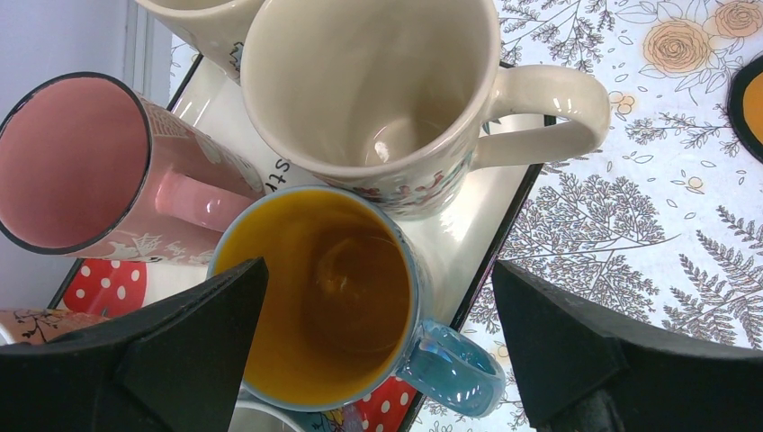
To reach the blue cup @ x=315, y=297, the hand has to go left.
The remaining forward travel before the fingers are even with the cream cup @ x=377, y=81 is 12 cm.
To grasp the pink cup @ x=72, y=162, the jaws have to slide left.
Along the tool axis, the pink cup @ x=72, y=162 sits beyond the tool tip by 7 cm.
